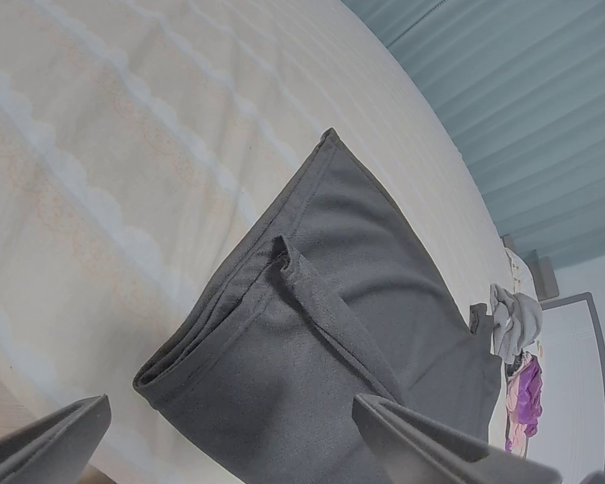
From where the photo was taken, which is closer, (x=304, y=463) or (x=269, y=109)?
(x=304, y=463)

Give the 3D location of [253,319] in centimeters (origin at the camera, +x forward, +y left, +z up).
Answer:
(14.2, 2.6, -4.3)

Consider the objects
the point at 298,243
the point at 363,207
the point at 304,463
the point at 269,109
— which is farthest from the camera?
the point at 363,207

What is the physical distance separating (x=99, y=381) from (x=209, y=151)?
0.499 feet

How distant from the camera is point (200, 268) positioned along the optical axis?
13.7 centimetres

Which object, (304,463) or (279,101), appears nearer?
(304,463)

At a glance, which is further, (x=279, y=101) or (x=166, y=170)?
(x=279, y=101)

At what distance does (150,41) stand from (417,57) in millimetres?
1573

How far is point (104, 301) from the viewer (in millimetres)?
97

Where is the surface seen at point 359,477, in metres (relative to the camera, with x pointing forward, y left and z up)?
(0.157, -0.054, -0.170)

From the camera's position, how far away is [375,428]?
3.11 inches

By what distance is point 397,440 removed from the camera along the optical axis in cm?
6.7

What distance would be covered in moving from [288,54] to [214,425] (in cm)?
39.5

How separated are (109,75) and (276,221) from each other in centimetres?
15.5

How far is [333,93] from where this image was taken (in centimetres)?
35.3

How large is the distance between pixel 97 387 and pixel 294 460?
11.8 cm

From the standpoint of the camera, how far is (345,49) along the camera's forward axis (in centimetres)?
52.3

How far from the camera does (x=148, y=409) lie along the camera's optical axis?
0.094 metres

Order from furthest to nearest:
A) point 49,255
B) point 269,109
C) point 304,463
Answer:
1. point 269,109
2. point 304,463
3. point 49,255

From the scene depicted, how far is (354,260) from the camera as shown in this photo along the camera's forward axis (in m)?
0.230

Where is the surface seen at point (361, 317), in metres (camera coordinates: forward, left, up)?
(0.214, -0.049, -0.060)

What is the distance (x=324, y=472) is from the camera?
0.454 feet

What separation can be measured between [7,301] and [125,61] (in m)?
0.177
